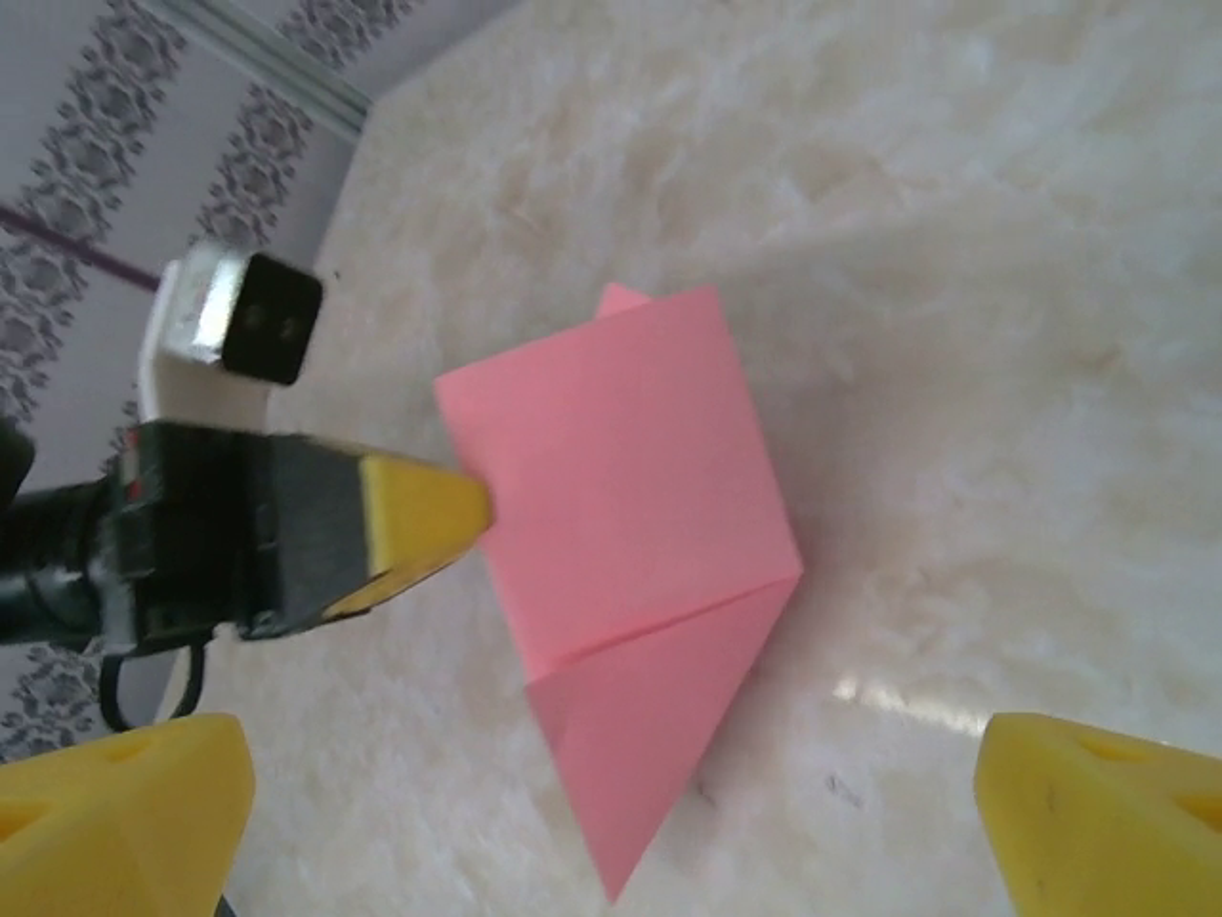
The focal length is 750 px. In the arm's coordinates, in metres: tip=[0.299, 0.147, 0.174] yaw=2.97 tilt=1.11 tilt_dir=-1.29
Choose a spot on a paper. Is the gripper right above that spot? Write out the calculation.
Paper: at (638, 545)
Where the gripper would land: (1014, 808)
Error right in the picture: about -0.064 m
Error up in the picture: about 0.070 m
Picture right, in the arm's axes = (cos(yaw), sin(yaw)) = (cos(2.97), sin(2.97)) = (-0.985, 0.171)
Picture up, in the arm's axes = (-sin(yaw), cos(yaw)) = (-0.171, -0.985)
Move = error right * picture right + error up * picture up = -0.064 * (-0.985, 0.171) + 0.070 * (-0.171, -0.985) = (0.051, -0.080) m
Goal = tip + move = (0.299, 0.147) + (0.051, -0.080) = (0.350, 0.067) m
Distance to move = sqrt(0.051^2 + (-0.080)^2) = 0.095 m
Lined up (within 0.02 m)? 0.095 >= 0.02, so no
